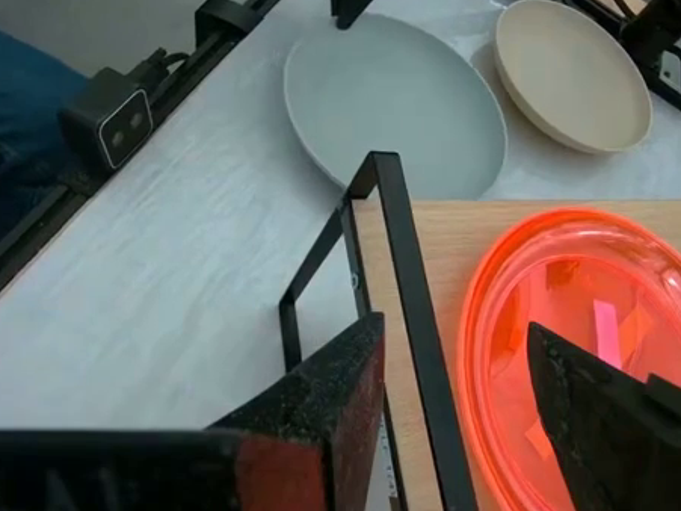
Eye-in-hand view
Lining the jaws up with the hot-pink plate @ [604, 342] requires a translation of 7.8 centimeters right and 5.8 centimeters down.
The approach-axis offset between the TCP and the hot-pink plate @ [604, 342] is 8.9 centimeters.
